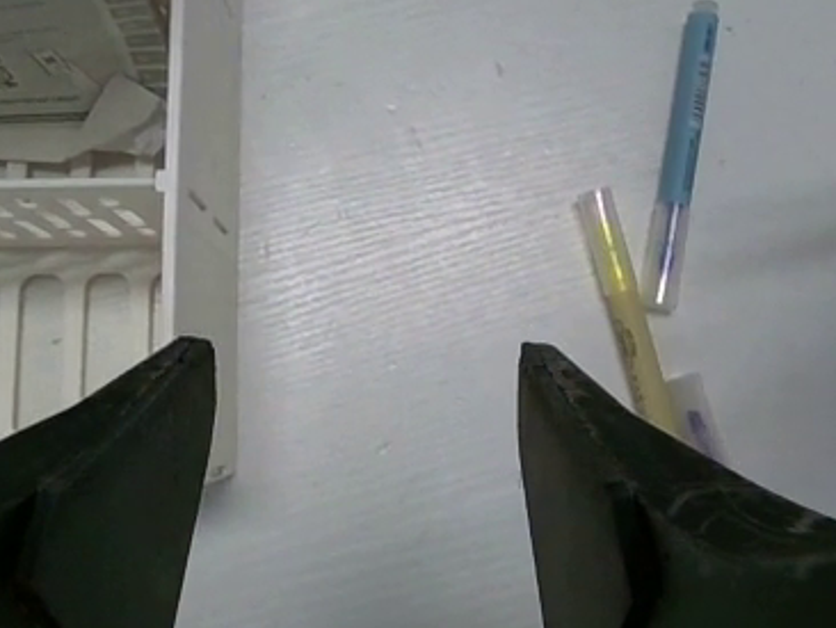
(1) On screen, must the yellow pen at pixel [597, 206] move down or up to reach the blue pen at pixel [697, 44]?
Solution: up
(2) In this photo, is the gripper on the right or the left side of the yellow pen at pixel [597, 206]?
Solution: left
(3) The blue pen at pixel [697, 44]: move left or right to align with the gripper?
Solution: left
